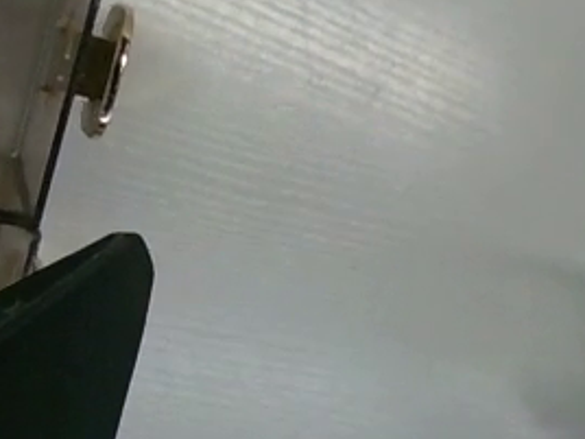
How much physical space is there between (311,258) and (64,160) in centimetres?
9.8

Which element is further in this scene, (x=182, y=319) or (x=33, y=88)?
(x=182, y=319)

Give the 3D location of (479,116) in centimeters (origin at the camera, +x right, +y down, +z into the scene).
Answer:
(7.5, -4.1, 33.6)

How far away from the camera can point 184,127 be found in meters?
0.30

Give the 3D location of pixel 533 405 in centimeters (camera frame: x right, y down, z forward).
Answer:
(11.3, 8.7, 39.4)

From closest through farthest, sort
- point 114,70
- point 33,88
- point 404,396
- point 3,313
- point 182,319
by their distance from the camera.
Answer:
point 3,313 → point 114,70 → point 33,88 → point 182,319 → point 404,396

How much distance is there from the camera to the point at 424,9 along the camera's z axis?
1.032ft

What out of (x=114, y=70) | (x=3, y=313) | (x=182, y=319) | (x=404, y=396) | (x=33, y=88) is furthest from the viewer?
(x=404, y=396)

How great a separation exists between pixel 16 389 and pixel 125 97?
0.20 metres

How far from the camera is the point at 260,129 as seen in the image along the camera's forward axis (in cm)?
31.0

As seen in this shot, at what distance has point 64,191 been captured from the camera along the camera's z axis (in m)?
0.29

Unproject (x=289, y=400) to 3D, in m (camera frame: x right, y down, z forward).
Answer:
(0.000, 0.072, 0.350)

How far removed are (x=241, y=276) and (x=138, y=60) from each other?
0.09m

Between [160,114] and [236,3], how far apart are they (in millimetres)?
46

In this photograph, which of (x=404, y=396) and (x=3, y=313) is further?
(x=404, y=396)

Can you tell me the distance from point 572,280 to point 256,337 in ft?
0.48

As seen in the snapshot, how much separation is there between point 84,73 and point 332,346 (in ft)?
0.52

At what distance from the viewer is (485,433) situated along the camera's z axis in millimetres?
389

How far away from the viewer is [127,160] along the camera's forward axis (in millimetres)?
298

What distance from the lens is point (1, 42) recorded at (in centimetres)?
27.0

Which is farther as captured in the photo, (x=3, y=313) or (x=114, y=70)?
(x=114, y=70)

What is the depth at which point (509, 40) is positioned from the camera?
0.33m

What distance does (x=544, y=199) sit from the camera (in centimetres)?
36.0
